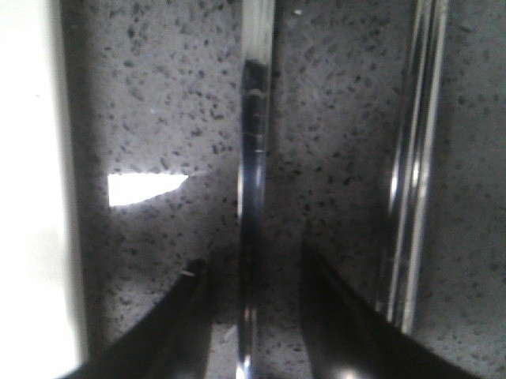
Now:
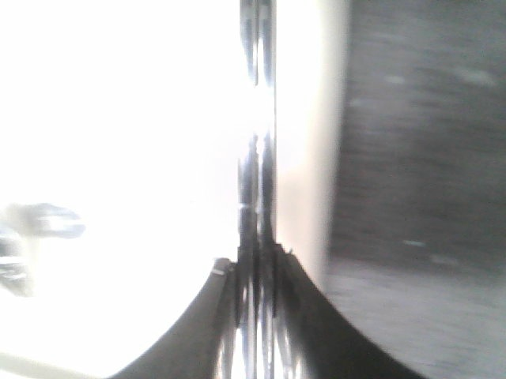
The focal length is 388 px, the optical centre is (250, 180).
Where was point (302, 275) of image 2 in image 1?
on the gripper
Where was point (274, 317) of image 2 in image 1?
moved
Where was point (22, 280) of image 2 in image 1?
out of view
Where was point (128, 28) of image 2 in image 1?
out of view
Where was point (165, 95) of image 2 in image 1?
out of view
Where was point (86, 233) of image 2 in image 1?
out of view
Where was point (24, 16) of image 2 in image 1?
out of view
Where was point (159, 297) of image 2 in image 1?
out of view
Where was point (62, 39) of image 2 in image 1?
out of view
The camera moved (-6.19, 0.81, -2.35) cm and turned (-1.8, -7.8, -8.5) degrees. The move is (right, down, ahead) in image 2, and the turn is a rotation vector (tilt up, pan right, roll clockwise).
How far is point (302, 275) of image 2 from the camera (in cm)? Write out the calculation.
Match in image 1: it moves with the camera, so can't triangulate
Depth ≈ 10.0 cm
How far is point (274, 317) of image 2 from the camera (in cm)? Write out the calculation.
Match in image 1: it moved, so can't triangulate
Depth ≈ 10.9 cm
